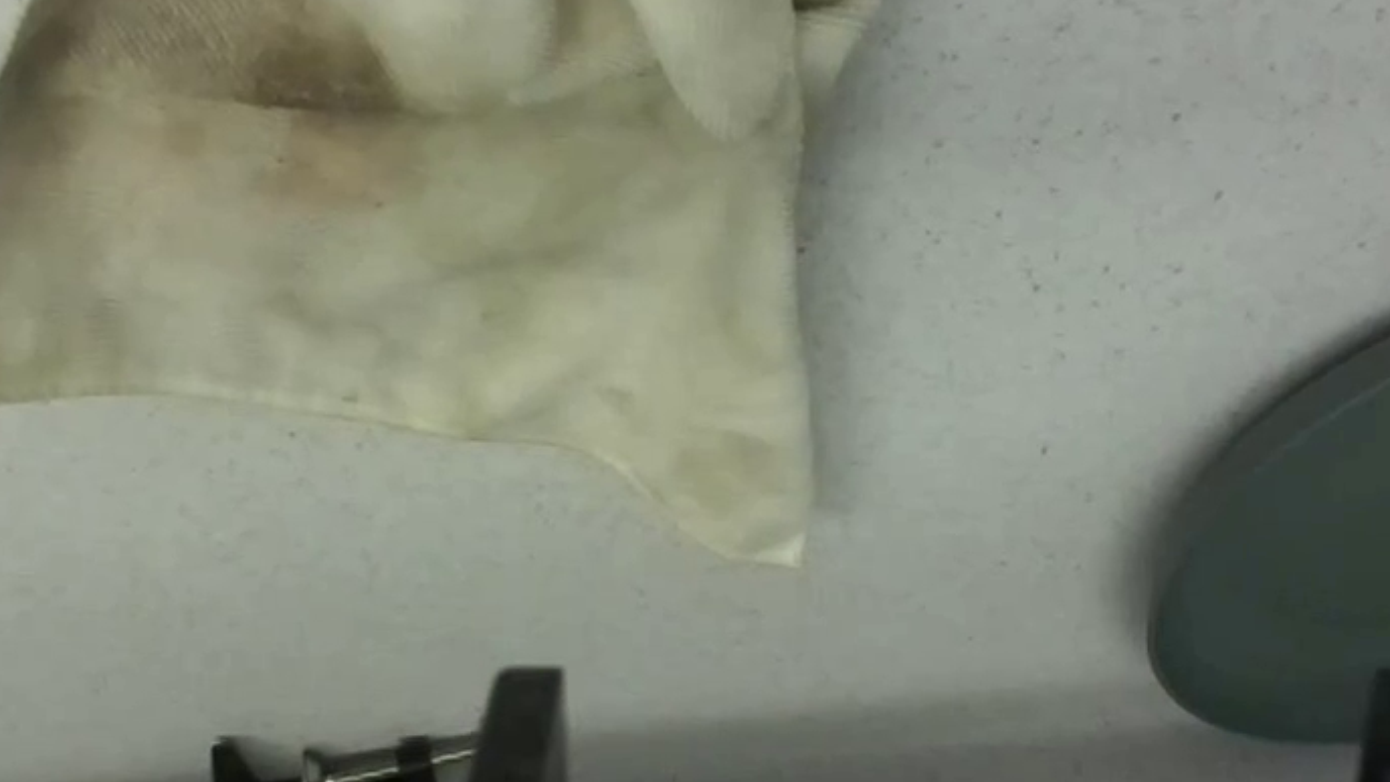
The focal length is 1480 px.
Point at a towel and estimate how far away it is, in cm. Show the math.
Position in the image: (435, 31)
Edge pixels: (4, 60), (794, 185)
Size in pixels = √((794 − 4)² + (185 − 60)²) = 800 px
Real size ≈ 19.8 cm
Depth = focal length × real size / size in pixels = 1480 × 19.8 / 800 = 36.6 cm
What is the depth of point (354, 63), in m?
0.360
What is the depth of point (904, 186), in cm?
41.0
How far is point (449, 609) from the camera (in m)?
0.542
